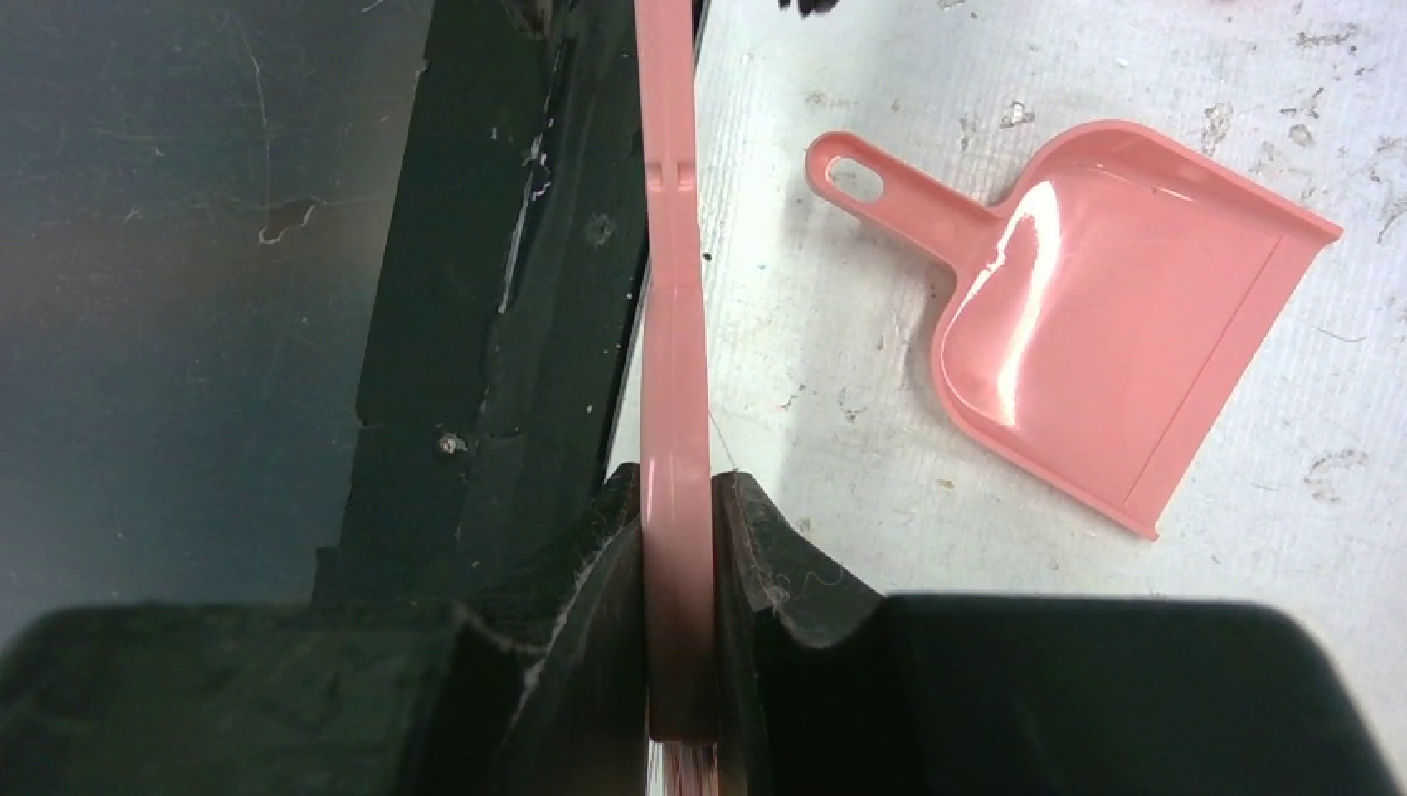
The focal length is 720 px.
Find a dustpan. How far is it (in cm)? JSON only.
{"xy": [1135, 261], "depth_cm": 30.4}
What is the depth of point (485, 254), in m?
0.356
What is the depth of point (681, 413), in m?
0.110
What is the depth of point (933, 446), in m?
0.322
